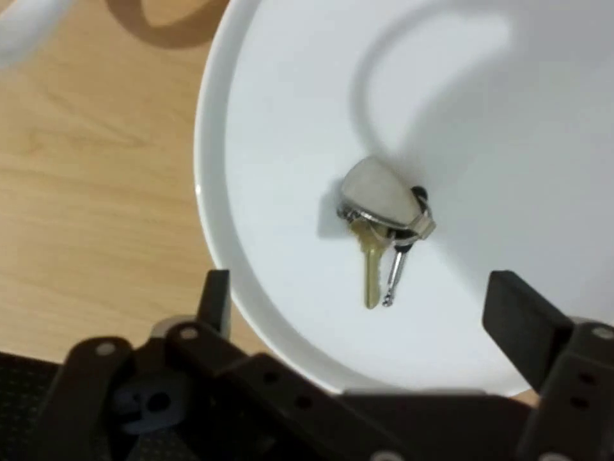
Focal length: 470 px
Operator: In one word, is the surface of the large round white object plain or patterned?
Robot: Plain
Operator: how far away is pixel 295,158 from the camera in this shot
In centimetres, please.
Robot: 21.6
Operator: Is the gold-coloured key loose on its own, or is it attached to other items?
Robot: Attached to other items
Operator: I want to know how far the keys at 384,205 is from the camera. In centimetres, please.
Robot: 21.4
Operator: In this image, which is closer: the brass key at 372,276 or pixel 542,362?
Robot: pixel 542,362
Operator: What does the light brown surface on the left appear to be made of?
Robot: Wood
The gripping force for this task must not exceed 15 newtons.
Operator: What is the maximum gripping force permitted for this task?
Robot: 15 newtons
